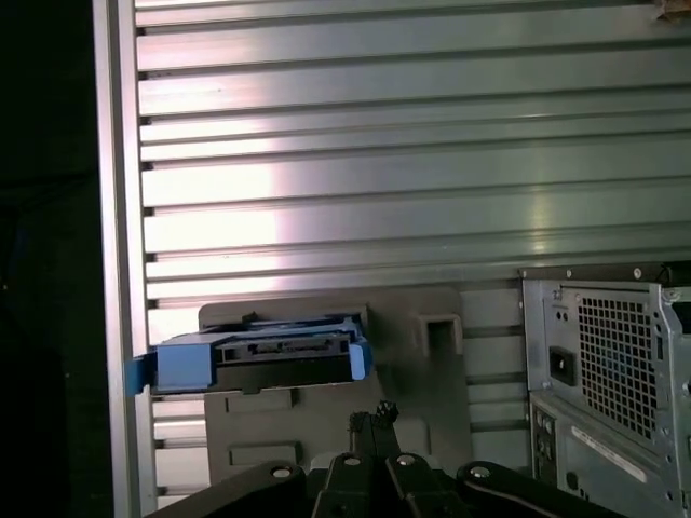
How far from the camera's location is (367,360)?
7.95 inches

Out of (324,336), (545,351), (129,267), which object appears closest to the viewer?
(324,336)

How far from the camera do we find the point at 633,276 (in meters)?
0.210

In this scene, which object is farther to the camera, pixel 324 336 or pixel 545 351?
pixel 545 351

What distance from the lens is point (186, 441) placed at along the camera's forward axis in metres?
0.359

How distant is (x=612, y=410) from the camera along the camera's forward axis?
0.254 meters

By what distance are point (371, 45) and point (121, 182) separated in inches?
9.71

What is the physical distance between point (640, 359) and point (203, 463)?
1.077 feet

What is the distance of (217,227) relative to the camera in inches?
14.34

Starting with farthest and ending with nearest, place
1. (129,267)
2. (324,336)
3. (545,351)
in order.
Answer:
(129,267) > (545,351) > (324,336)

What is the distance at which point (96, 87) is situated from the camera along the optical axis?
1.205 ft

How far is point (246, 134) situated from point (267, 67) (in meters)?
0.061

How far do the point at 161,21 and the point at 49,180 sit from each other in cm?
88.2

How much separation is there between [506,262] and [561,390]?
0.353ft

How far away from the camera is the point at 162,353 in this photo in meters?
0.203

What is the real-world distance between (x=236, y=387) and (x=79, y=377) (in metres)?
1.203

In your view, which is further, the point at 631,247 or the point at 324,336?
the point at 631,247

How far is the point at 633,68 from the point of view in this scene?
362 millimetres

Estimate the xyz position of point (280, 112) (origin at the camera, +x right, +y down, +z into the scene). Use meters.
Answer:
(-0.056, -0.130, 0.365)

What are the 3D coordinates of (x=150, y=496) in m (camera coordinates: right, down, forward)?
(-0.165, 0.197, 0.357)

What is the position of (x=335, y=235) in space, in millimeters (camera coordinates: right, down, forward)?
(-9, -24, 362)

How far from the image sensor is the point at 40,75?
1203 millimetres
